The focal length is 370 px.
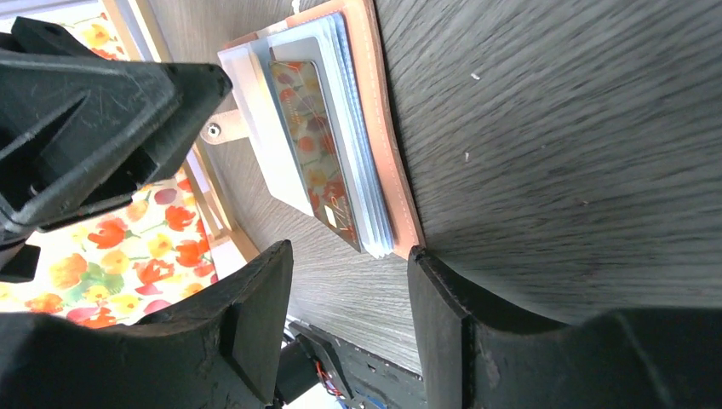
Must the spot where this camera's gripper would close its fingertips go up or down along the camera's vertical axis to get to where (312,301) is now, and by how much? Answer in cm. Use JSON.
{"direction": "down", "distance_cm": 7.8}

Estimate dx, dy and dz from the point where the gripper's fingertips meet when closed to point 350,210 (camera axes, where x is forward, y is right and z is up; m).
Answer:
(0.005, 0.000, 0.018)

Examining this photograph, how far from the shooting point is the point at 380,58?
116 mm

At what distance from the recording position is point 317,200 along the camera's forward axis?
6.68 inches

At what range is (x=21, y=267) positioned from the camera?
230 mm

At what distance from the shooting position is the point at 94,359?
0.135ft

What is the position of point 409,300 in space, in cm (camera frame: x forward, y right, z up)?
(18.6, 2.6, -4.6)

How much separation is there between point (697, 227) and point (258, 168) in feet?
0.980

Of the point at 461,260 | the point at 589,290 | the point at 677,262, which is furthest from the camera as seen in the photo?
the point at 461,260

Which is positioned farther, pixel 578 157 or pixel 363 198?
pixel 363 198

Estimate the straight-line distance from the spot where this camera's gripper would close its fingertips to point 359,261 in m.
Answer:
0.070

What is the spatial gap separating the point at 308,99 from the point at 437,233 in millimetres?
71

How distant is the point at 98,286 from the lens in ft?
1.376

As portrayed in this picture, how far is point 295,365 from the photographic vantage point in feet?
1.472

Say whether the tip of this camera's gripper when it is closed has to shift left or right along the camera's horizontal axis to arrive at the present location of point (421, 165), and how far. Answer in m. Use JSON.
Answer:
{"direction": "right", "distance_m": 0.025}

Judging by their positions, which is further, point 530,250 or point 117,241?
point 117,241

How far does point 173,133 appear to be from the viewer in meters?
0.171

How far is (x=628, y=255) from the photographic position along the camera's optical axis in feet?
0.261

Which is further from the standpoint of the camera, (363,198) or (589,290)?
(363,198)

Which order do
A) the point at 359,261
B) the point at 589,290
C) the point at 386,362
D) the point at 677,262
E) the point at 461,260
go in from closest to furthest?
1. the point at 677,262
2. the point at 589,290
3. the point at 461,260
4. the point at 359,261
5. the point at 386,362

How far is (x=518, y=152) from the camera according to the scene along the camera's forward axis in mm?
91

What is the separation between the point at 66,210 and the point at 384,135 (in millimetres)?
131

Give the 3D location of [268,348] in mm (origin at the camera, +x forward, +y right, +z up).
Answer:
(108, -26, -41)

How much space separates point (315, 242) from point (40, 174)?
170 millimetres

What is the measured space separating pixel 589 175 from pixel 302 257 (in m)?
0.278

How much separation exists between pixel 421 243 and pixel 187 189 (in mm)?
406

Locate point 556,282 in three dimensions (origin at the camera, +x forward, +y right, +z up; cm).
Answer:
(10.0, 5.5, -2.0)
